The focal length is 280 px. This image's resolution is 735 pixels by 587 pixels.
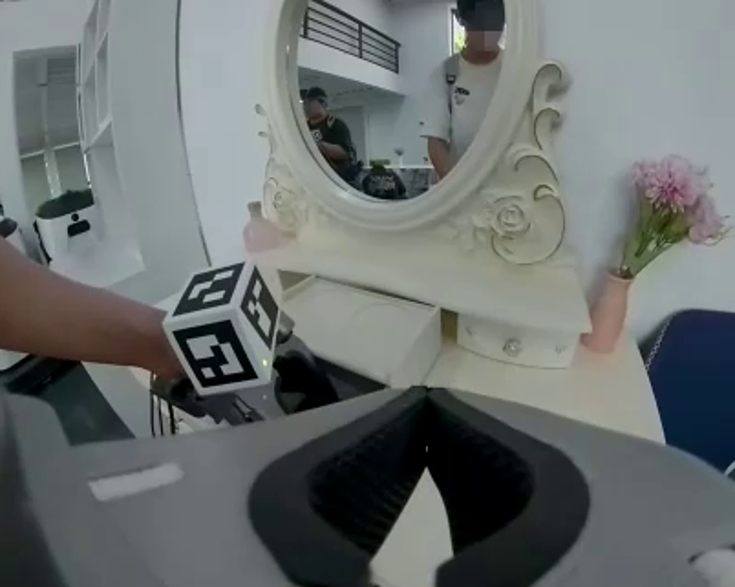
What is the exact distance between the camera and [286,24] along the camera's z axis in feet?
1.38

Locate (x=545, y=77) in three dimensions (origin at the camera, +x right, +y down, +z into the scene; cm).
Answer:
(22.3, -28.2, 24.5)

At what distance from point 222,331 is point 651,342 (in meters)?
0.61

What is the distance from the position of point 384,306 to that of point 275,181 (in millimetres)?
428

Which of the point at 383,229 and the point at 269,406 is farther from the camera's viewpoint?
the point at 383,229

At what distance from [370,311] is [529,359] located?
23.6cm

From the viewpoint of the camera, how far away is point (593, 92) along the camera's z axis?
228 millimetres

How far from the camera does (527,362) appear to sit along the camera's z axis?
13.51 inches

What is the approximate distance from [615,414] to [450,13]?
62.5 cm

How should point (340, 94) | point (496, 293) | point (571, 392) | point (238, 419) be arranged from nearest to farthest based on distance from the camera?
point (238, 419), point (571, 392), point (496, 293), point (340, 94)

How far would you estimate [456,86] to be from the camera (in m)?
0.35

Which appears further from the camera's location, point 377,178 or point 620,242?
point 377,178

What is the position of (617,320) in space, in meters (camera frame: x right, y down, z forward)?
(0.352, 0.052, 0.300)

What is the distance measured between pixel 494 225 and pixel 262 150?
22.99 inches

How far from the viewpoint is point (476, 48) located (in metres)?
0.30

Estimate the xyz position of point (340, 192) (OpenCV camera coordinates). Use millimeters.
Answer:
(-58, -201, 541)

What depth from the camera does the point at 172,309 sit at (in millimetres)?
202

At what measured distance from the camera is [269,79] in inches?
19.22

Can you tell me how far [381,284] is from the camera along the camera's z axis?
43.9 cm

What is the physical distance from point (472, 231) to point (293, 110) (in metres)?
0.46

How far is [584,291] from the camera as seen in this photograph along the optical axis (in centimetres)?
36.2

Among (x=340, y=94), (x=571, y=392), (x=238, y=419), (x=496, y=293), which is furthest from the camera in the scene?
(x=340, y=94)
